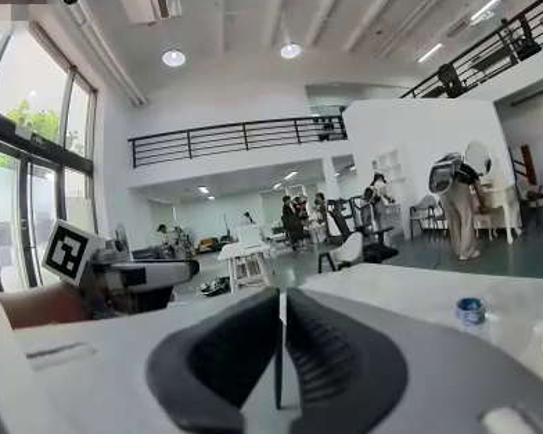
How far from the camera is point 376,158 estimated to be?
4.80 metres

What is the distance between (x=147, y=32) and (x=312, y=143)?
218.37 inches

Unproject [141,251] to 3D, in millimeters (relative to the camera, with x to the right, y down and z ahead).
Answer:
(-3018, 877, 4548)

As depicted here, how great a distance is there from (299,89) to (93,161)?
5978mm

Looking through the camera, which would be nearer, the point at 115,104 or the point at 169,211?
the point at 115,104

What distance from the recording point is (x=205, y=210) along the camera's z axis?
8019mm

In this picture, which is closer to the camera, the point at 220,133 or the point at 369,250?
the point at 369,250

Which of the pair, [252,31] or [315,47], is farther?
[315,47]

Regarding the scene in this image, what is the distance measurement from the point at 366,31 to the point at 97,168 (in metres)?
8.63

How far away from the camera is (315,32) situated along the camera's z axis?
194.68 inches

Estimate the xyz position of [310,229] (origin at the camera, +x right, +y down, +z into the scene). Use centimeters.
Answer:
(108.1, 35.6, 572.9)

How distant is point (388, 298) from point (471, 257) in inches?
102.22

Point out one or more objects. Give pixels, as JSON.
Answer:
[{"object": "tape", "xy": [470, 312]}]

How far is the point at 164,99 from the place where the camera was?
5148mm

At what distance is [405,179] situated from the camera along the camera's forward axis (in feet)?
13.21

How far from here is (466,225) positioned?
212.4 cm

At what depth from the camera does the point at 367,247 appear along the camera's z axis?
252.1cm

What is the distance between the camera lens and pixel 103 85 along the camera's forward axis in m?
3.56
